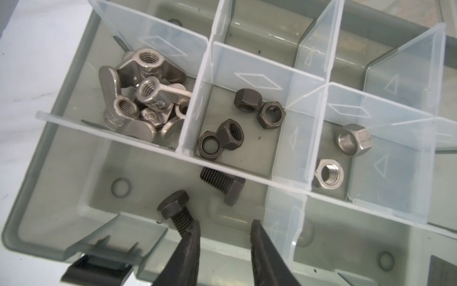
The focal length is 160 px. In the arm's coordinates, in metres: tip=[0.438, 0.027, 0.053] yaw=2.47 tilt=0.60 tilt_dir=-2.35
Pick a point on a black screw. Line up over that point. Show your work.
Black screw: at (174, 206)
Spot straight below the gripper: (220, 210)
Gap right in the image: about -0.035 m
Gap up in the image: about 0.008 m
Image right, in the arm's axes = (cos(yaw), sin(yaw)) = (cos(2.47), sin(2.47)) = (-0.783, 0.622)
Image up, in the arm's axes = (-sin(yaw), cos(yaw)) = (-0.622, -0.783)
Move = gap right * image right + gap up * image up = -0.035 * (-0.783, 0.622) + 0.008 * (-0.622, -0.783) = (0.022, -0.028) m
Goal = tip + move = (0.438, 0.027) + (0.022, -0.028) = (0.460, -0.001) m
Distance to move = sqrt(0.022^2 + (-0.028)^2) = 0.036 m
Already lined up (within 0.02 m)? 0.036 >= 0.02, so no
